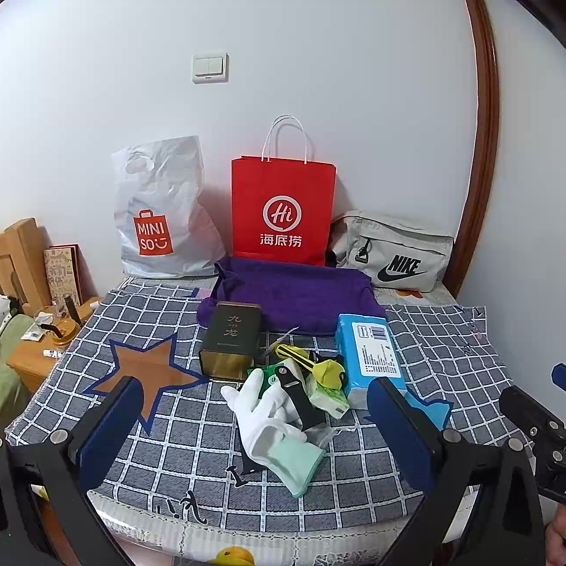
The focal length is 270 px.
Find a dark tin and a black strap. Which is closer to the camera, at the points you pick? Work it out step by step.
Dark tin: at (232, 338), depth ≈ 38.3 cm
Black strap: at (298, 396), depth ≈ 30.8 cm
Compare the depths: 30.8 < 38.3
Answer: black strap
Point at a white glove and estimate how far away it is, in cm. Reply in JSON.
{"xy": [265, 414], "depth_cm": 29.0}
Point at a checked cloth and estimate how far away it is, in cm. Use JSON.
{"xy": [182, 418], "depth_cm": 32.9}
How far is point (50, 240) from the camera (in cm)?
74.1
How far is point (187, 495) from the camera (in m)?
0.243
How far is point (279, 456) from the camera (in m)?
0.266
